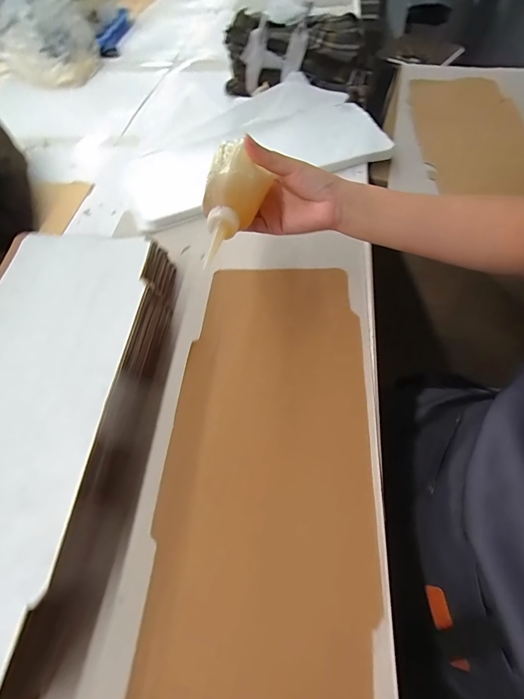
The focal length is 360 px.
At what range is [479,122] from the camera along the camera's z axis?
2.266ft

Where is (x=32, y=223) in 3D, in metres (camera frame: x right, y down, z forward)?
(-0.345, -0.189, 0.545)

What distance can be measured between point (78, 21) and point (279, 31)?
1.598ft

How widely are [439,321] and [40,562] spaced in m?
0.783

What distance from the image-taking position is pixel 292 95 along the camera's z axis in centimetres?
58.5

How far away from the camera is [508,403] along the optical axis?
1.010ft

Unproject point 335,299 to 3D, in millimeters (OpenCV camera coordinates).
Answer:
(93, -64, 457)

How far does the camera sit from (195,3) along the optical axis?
3.357 feet

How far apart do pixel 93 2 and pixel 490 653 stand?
141.5 cm

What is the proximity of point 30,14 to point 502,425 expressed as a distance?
1.103m

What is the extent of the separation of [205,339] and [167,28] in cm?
100.1

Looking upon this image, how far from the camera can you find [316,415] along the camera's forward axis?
0.416 meters

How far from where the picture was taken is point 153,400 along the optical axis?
395 millimetres

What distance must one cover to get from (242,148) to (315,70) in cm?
45.5

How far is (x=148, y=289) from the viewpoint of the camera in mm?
409

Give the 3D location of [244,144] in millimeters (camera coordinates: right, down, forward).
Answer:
(-17, -198, 341)

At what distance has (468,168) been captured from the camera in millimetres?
768

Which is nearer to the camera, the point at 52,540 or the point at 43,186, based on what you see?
the point at 52,540

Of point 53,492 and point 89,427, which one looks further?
point 89,427

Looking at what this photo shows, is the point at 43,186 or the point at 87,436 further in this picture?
the point at 43,186

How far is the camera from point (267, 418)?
0.415 m

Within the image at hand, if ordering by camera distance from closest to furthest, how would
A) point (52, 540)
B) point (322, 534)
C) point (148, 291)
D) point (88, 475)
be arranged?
point (52, 540)
point (88, 475)
point (322, 534)
point (148, 291)

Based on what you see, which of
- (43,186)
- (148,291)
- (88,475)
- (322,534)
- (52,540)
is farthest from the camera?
(43,186)
